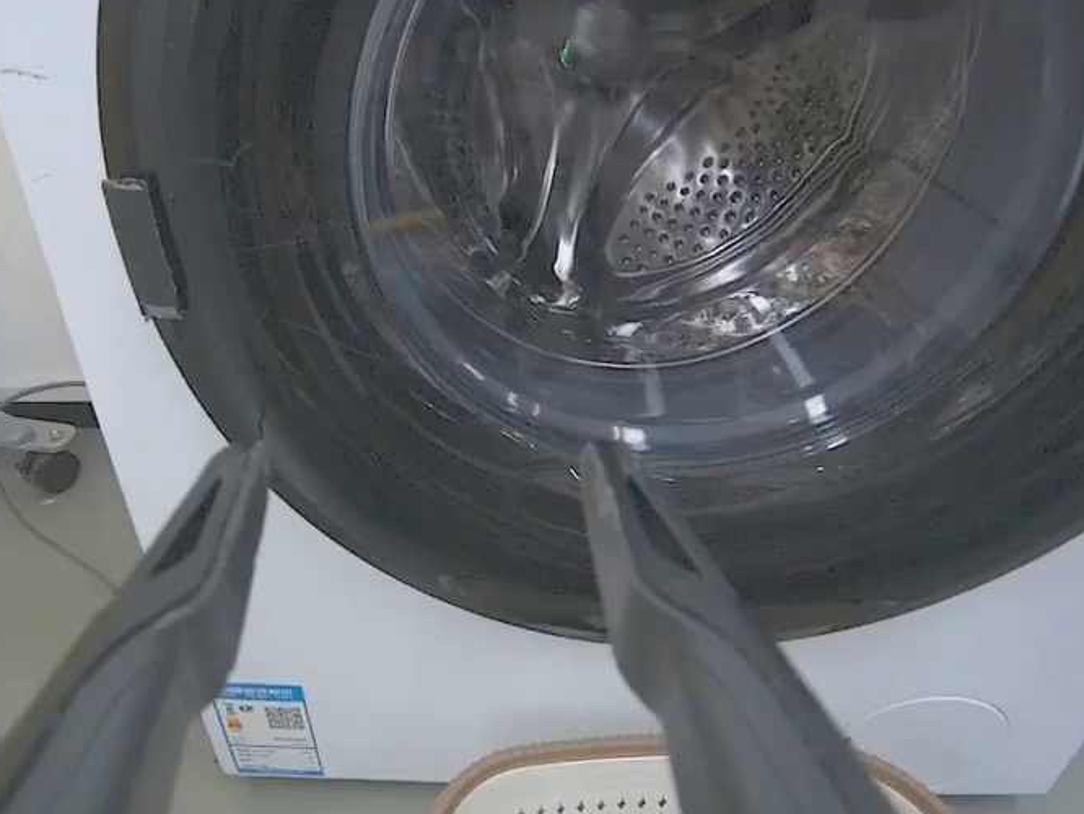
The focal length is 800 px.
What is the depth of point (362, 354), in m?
0.386
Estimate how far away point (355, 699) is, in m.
0.540
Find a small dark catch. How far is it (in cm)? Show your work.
Pixel: (147, 243)
Edge pixels: (124, 176), (168, 319)
Size in pixels = √((168 − 124)² + (319 − 176)²) = 150 px
Physical size ≈ 6.0 cm
Distance from the camera = focal length × physical size / size in pixels = 800 × 6.0 / 150 = 32.0 cm
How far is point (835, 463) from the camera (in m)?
0.388
